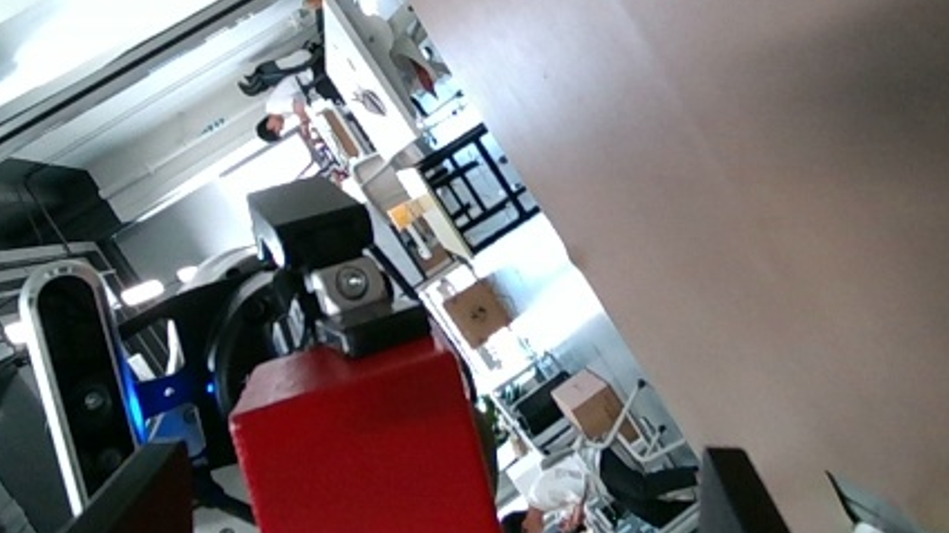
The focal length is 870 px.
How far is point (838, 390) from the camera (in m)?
0.79
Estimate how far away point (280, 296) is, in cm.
32.3
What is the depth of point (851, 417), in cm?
79.6
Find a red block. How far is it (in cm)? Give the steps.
Location: (368, 473)
Opposite edges: (253, 505), (483, 439)
Size in the image = √((483 - 253)² + (505 - 439)²) = 239 px
True size ≈ 7.0 cm
Distance = focal length × true size / size in the image = 870 × 7.0 / 239 = 25.5 cm
